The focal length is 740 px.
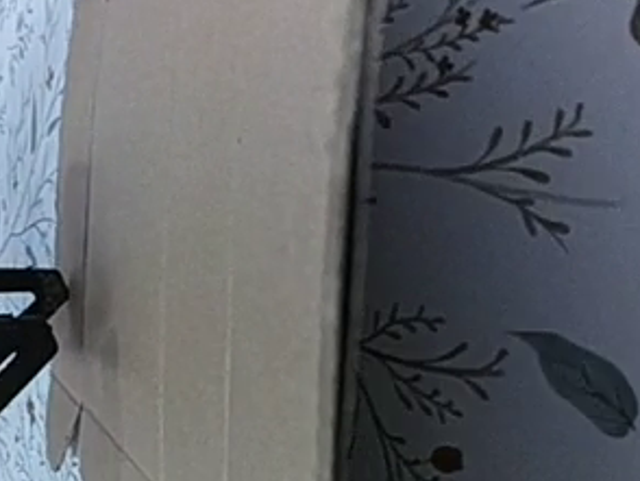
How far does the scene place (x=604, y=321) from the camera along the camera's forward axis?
0.109m

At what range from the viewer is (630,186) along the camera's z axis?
0.106 metres

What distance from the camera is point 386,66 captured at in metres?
0.152

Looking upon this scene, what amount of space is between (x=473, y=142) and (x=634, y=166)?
0.111ft

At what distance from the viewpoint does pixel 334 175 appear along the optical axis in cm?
9.6

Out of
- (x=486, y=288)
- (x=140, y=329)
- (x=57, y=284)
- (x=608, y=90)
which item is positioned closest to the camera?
(x=608, y=90)

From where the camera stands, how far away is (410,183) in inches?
5.72

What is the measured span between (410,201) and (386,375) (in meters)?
0.036

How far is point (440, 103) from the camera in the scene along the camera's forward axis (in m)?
0.139

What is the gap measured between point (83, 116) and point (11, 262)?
0.163m

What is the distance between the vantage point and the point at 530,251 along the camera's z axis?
122 mm

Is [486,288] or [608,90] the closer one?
[608,90]

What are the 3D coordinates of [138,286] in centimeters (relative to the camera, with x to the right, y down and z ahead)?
(-5.9, 1.4, 23.6)

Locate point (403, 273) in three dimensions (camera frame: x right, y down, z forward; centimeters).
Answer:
(1.7, 0.6, 14.7)

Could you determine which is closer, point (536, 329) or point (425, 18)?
point (536, 329)

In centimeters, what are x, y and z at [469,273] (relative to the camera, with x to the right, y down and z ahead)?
(2.7, 0.6, 13.2)

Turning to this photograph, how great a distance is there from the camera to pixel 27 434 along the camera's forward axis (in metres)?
0.403

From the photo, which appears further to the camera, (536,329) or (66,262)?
(66,262)

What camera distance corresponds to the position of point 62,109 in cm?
33.8

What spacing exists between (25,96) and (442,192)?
334 mm

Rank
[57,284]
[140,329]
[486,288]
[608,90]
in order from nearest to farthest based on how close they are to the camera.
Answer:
1. [608,90]
2. [486,288]
3. [140,329]
4. [57,284]

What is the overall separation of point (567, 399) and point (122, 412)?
0.598ft
